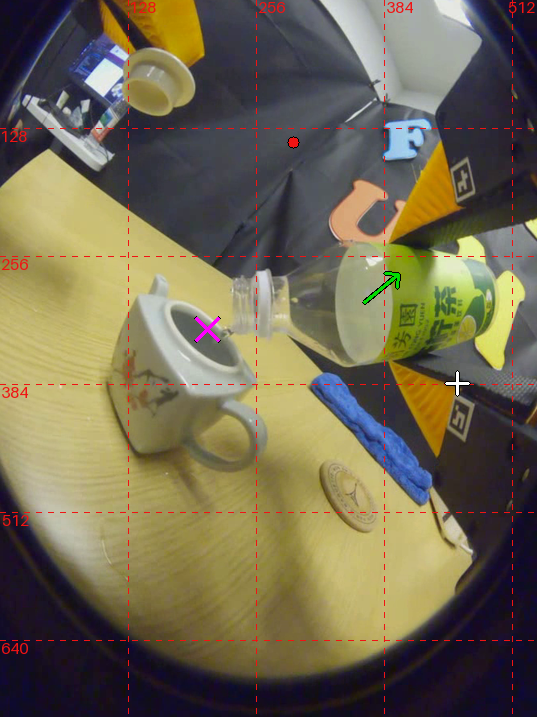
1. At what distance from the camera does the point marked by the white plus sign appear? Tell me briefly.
6.6 centimeters.
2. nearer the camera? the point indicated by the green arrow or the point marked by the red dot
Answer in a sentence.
The point indicated by the green arrow is in front.
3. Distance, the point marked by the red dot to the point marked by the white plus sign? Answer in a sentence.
I get 98.5 centimeters.
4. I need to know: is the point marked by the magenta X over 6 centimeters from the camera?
yes
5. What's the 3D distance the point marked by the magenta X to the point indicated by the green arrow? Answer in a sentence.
The distance is about 9.4 centimeters.
